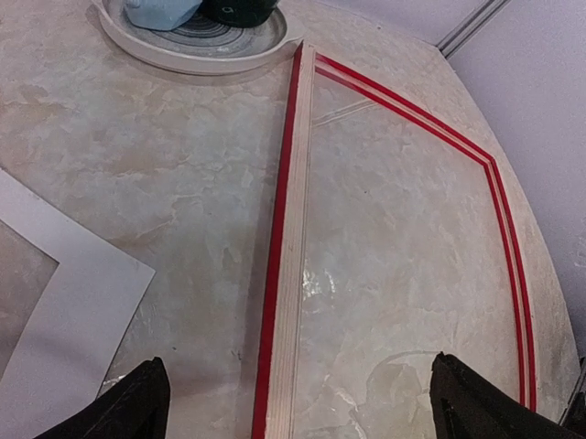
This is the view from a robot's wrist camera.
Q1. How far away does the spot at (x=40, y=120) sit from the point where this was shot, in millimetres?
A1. 165

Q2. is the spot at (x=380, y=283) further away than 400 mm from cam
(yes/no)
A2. No.

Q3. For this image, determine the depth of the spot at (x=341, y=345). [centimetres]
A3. 20.1

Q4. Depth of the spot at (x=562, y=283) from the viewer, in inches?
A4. 18.1

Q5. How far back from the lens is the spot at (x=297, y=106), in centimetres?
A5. 24.8

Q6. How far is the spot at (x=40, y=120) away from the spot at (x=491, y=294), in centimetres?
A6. 43.9

